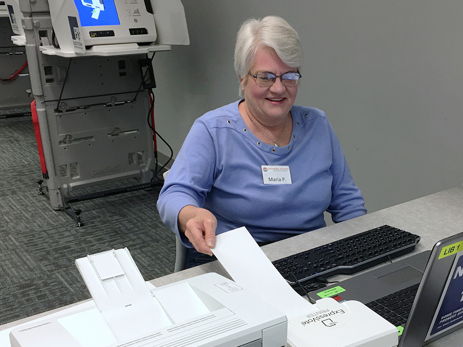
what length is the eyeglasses 0.12 meters
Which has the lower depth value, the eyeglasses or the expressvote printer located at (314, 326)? the expressvote printer
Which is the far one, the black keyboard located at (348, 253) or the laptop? the black keyboard
